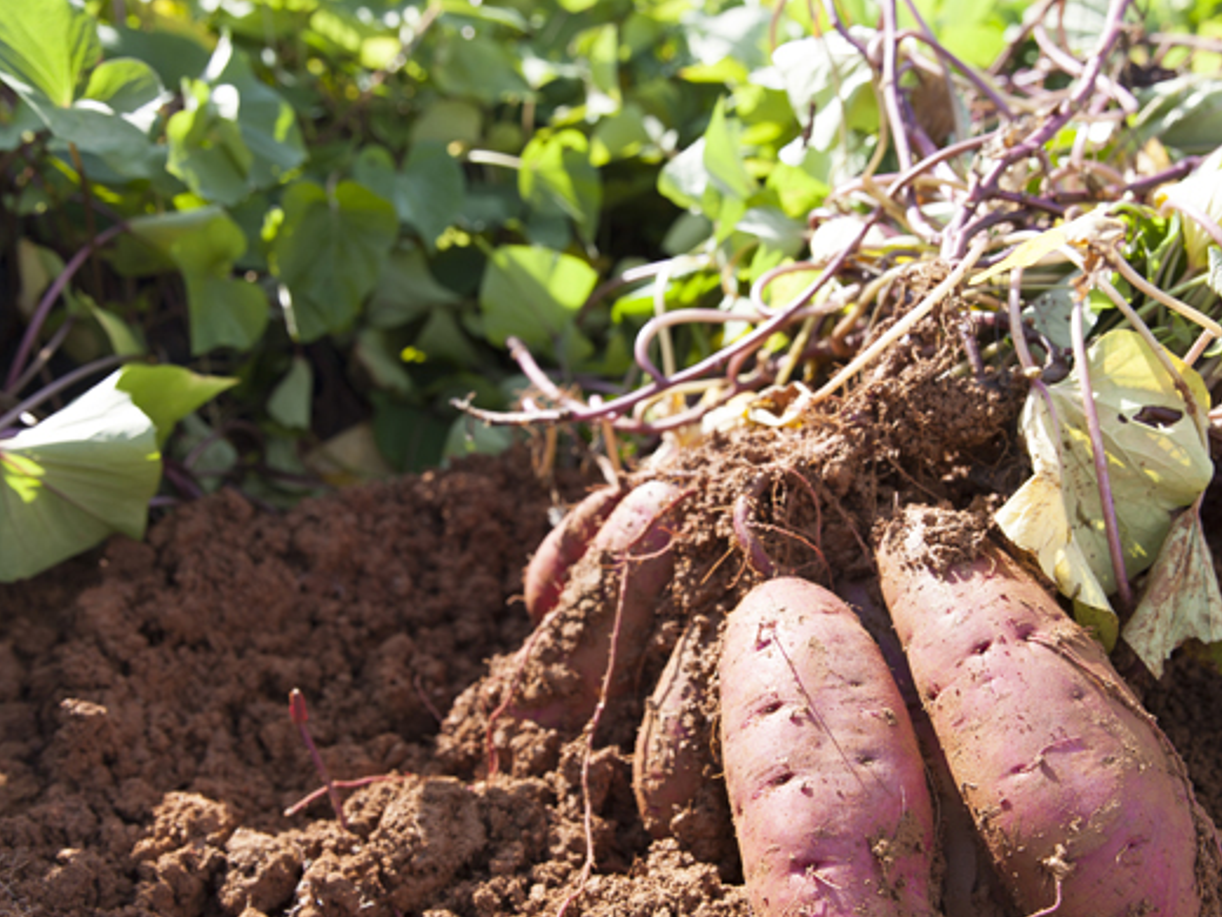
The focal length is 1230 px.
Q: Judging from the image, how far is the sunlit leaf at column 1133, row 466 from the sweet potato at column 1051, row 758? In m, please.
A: Around 0.107 m, point to point.
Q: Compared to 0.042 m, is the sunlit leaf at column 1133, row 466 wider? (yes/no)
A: yes
